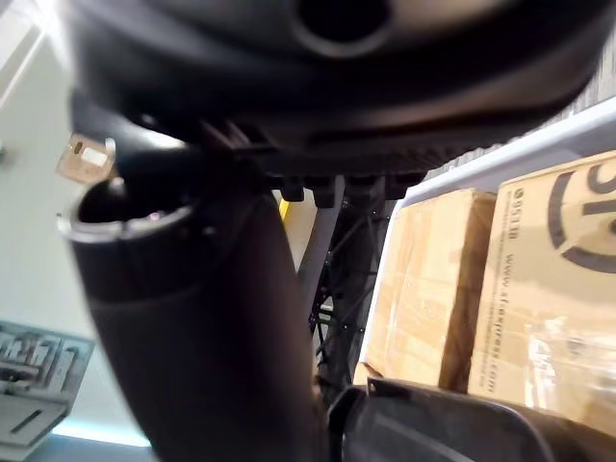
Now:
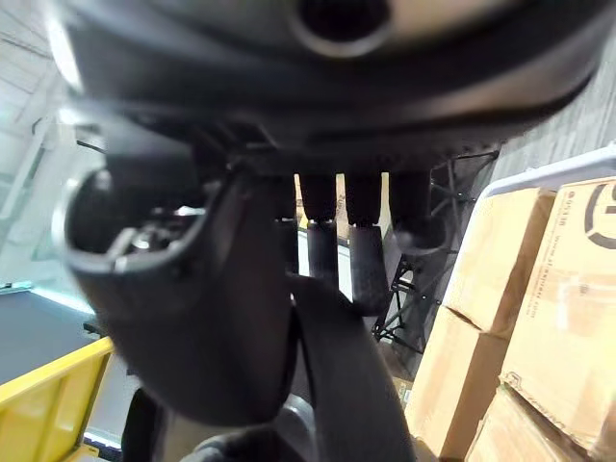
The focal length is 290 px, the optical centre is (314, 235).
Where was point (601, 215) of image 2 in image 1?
[575, 217]
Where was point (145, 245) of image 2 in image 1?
moved
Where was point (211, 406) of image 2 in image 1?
on the gripper
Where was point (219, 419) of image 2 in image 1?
on the gripper
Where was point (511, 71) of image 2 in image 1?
on the gripper
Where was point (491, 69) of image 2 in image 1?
on the gripper
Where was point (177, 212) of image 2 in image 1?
moved
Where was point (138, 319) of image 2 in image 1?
on the gripper
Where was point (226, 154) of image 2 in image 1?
on the gripper
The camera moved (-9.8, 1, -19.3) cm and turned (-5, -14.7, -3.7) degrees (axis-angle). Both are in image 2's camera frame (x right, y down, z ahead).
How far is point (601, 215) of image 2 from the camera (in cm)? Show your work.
In image 1: (575, 217)
Lens distortion: small
With the camera's turn undone = (575, 217) rotated by (5, 14.7, 3.7) degrees = (761, 206)
Shift in x = 761 - 601 = 160 px
Pixels from centre = 761 - 314 = 447 px
Depth = (focal length × move right - pixels from centre × move ahead) / shift = (290 × (-9.8) - 447 × (-19.3)) / 160 = (-2842 - (-8627.1)) / 160 = 5785.1 / 160 = 36.2 cm
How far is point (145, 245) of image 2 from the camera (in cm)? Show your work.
In image 1: it moved, so can't triangulate
Depth ≈ 4.5 cm
